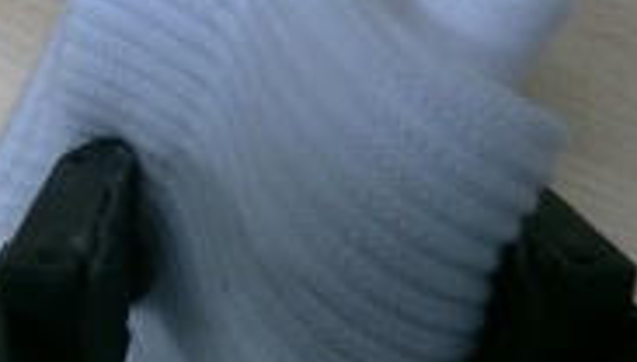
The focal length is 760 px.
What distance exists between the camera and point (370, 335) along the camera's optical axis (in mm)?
83

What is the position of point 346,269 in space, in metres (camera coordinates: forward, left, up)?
(0.082, -0.003, -0.009)

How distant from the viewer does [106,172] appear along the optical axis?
8.6cm

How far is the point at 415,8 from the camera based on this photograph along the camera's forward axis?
0.087m

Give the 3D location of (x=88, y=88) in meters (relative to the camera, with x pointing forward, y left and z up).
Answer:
(0.095, 0.030, 0.012)

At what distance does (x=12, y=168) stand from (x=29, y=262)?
0.044 m

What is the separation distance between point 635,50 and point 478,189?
0.152 feet

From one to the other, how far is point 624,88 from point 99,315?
0.263 ft

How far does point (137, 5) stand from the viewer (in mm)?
91

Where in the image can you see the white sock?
(318, 168)

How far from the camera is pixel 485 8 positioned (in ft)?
0.285

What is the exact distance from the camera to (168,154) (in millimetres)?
93

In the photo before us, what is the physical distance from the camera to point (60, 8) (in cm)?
11.5

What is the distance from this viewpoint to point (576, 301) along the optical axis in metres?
0.074
